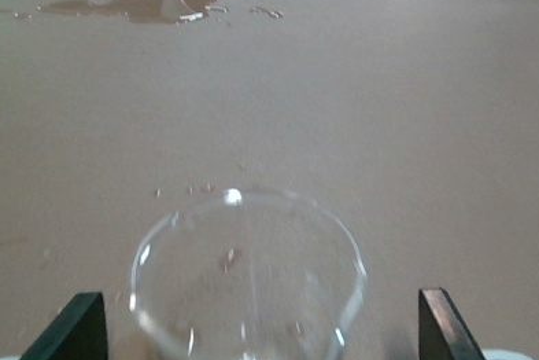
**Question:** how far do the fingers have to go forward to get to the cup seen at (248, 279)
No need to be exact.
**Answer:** I'd say 2 cm.

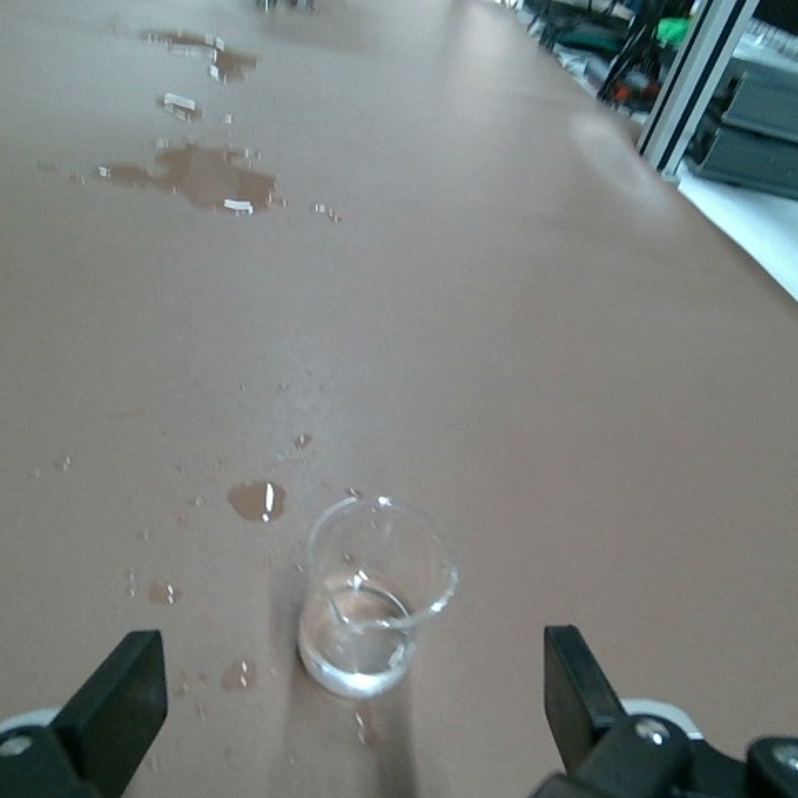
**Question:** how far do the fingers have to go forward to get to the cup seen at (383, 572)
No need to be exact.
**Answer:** I'd say 11 cm.

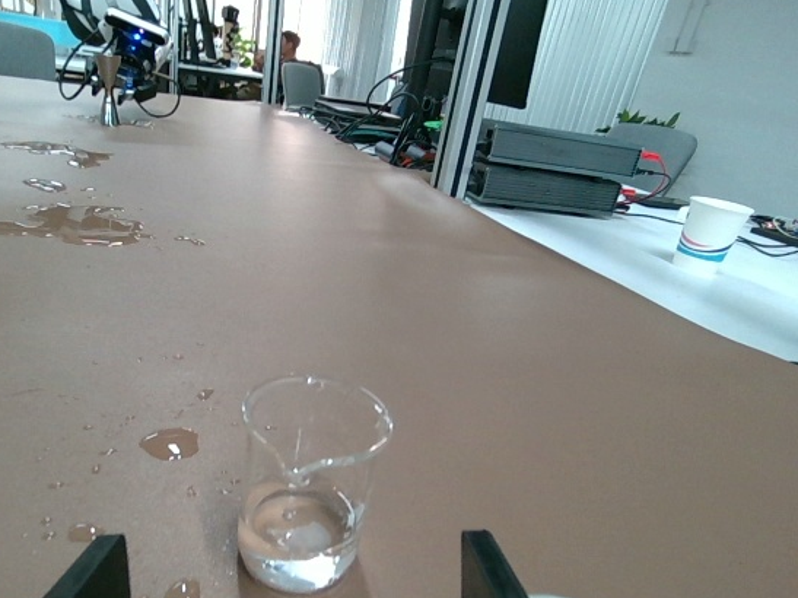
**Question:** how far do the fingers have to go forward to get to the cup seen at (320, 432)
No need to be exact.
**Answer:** I'd say 11 cm.

